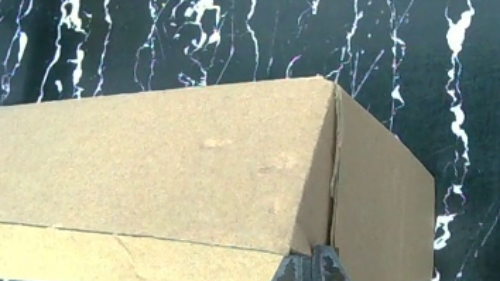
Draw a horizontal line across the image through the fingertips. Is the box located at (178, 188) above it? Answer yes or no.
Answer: Yes
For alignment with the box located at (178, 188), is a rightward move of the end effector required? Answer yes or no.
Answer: No
